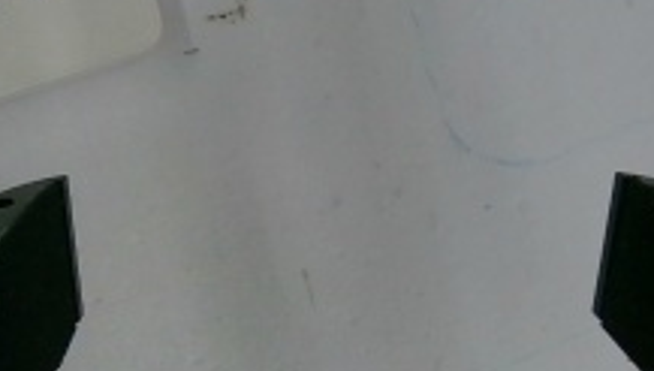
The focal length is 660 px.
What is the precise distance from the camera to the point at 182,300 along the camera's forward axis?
0.21 m

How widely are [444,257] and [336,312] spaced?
0.142 feet

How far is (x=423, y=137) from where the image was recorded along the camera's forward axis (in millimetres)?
229

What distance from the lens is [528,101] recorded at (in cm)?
23.8

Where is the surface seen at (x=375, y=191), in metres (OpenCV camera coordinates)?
(0.016, 0.002, 0.227)

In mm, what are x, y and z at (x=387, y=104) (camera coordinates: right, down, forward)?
(20, -28, 224)

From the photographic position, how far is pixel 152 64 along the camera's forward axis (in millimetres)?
201

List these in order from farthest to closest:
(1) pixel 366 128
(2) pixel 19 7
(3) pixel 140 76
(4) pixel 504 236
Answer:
(4) pixel 504 236 → (1) pixel 366 128 → (3) pixel 140 76 → (2) pixel 19 7

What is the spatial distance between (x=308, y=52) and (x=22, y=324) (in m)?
0.15

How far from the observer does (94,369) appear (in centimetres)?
21.1

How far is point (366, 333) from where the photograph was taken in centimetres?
23.5

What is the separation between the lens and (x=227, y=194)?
0.21 meters

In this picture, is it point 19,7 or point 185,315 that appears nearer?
point 19,7

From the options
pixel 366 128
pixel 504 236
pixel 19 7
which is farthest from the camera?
pixel 504 236

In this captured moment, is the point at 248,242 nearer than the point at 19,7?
No

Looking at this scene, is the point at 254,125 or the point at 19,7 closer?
the point at 19,7

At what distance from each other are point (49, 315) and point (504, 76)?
0.18 meters

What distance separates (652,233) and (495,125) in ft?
0.47

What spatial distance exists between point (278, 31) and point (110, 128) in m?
0.06

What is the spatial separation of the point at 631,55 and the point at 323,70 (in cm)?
11.5

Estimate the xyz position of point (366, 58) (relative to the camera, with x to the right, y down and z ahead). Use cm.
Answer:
(1.2, -4.2, 21.9)

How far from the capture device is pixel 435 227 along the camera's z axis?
23.5cm

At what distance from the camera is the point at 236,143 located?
21.2 centimetres
